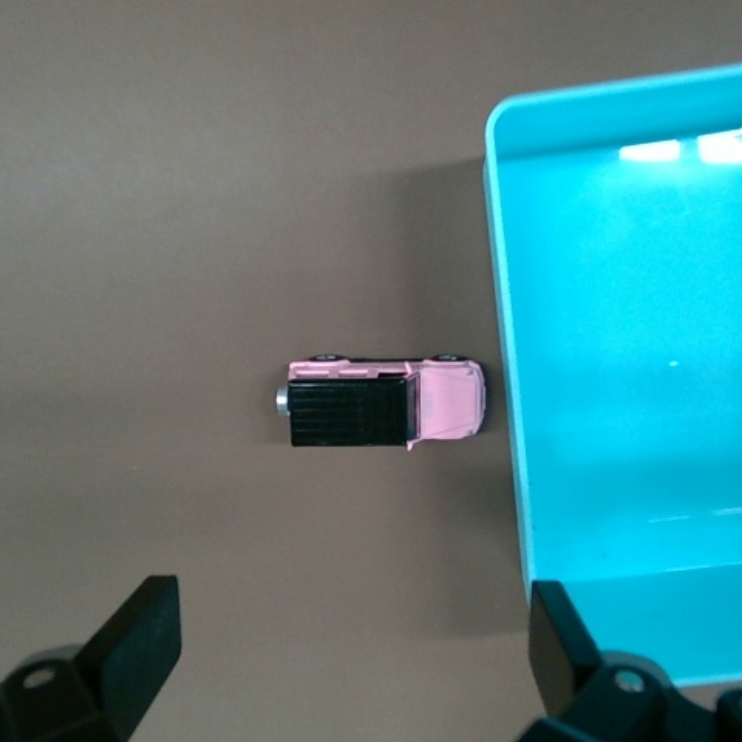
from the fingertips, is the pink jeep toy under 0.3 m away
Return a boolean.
true
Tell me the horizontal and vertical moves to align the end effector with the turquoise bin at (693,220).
0.199 m right; 0.131 m up
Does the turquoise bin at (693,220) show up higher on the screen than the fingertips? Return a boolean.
true
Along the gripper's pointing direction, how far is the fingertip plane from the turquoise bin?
approximately 0.227 m
